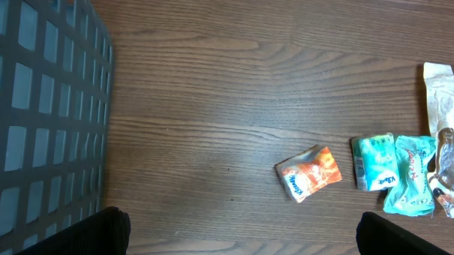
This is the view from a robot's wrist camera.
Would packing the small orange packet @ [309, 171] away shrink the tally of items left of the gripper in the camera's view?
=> no
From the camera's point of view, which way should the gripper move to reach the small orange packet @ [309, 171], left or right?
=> right
